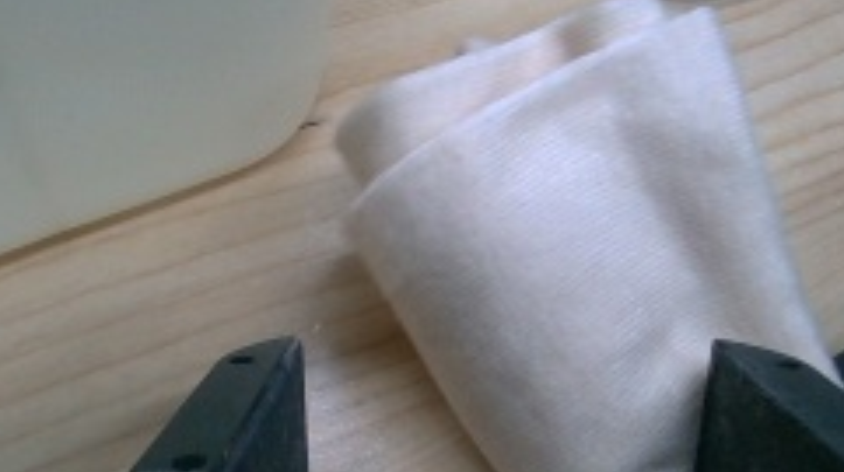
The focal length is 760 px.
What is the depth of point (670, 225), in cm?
9.4
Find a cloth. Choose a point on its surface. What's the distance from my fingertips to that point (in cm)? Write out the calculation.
Where the fingertips would meet: at (496, 404), depth ≈ 11.4 cm
Cloth: at (569, 236), depth ≈ 9.1 cm
Ahead = object depth − fingertip depth = 9.1 − 11.4 = -2.3 cm
Right of the fingertips ≈ 0.7 cm
Down from the fingertips ≈ -2.2 cm
Distance = √(ahead² + right² + down²) = √((-2.3)² + 0.7² + (-2.2)²) = 3.3 cm
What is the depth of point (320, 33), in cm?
12.0
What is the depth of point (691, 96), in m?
0.091
